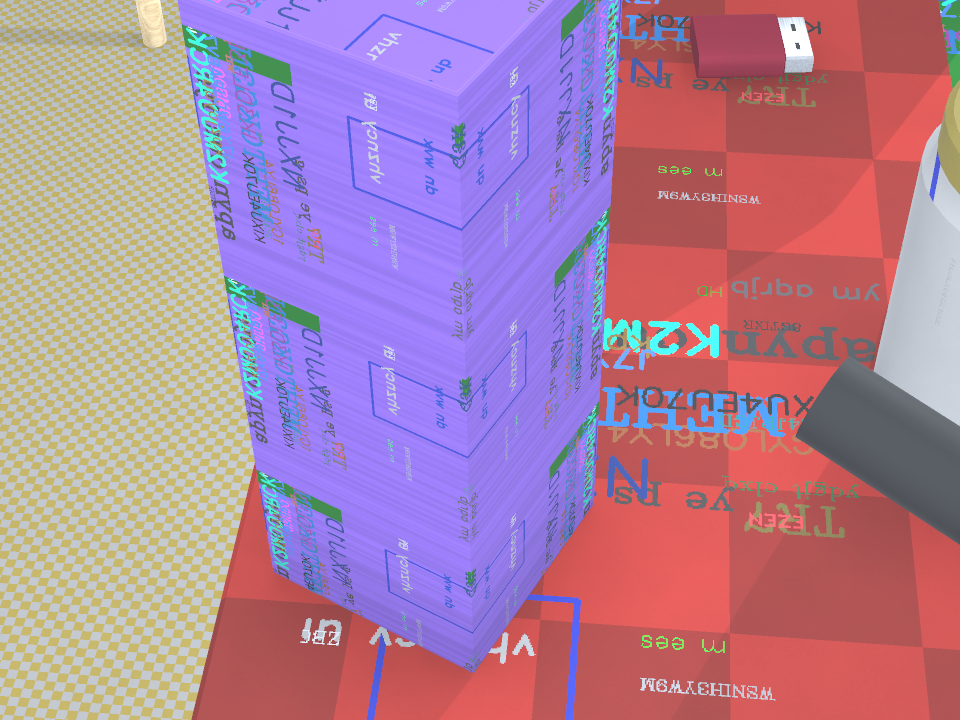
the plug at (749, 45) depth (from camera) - 67.5 cm
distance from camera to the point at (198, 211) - 179.9 cm
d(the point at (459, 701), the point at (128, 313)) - 127.1 cm
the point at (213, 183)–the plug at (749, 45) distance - 33.5 cm
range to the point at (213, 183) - 39.9 cm
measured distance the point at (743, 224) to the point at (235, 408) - 104.1 cm
